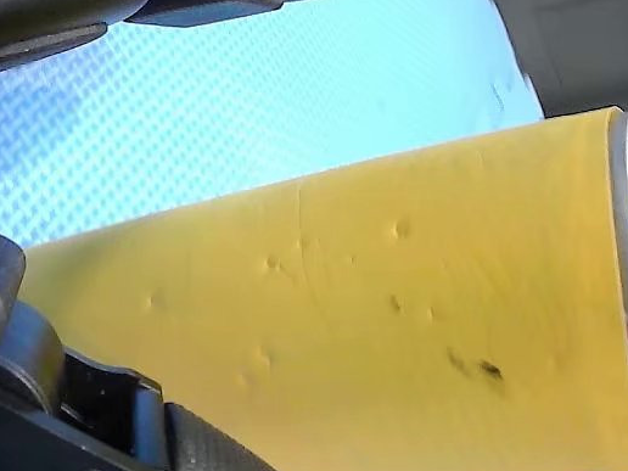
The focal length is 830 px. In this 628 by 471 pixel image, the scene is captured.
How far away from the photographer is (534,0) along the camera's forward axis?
225.9 centimetres

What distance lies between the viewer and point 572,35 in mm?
2276

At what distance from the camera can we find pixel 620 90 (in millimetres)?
2309

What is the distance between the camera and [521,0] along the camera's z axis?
227.9 centimetres

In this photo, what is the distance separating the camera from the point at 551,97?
242.7cm

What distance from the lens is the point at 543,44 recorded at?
2333 mm
